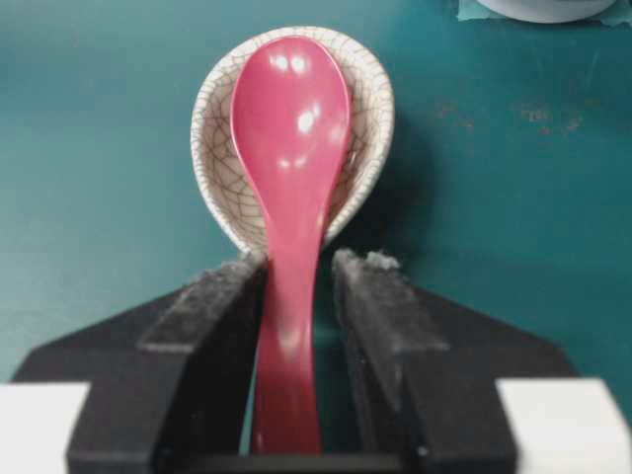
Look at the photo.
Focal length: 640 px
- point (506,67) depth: 23.5 cm
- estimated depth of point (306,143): 19.7 cm
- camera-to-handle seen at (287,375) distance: 16.2 cm
